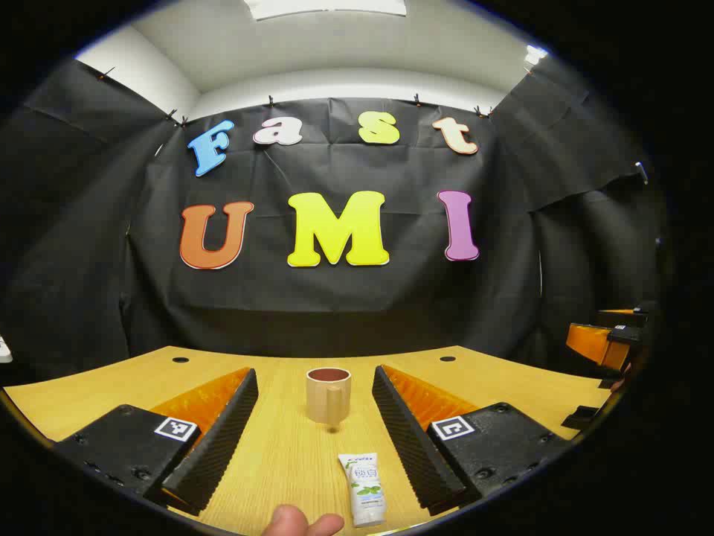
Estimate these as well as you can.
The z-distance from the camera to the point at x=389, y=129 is 95.0 cm.
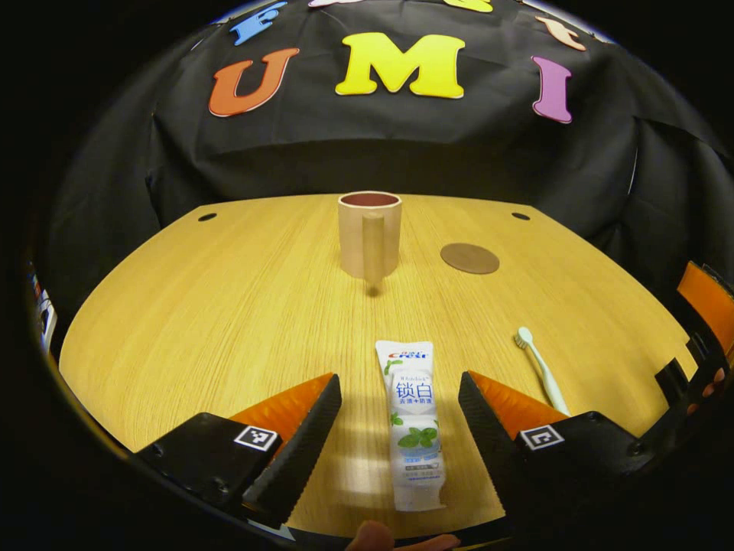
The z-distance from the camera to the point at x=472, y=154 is 56.9 cm.
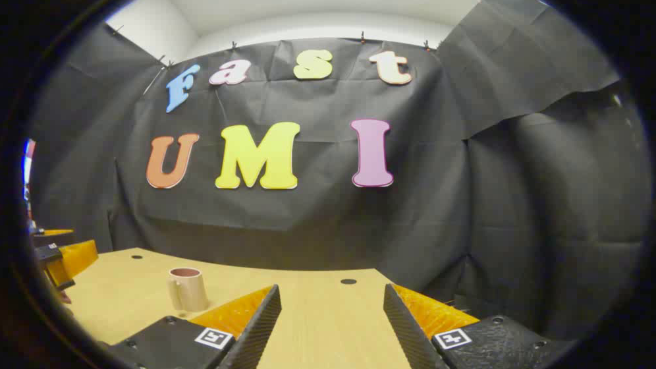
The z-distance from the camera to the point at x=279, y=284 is 59.9 cm.
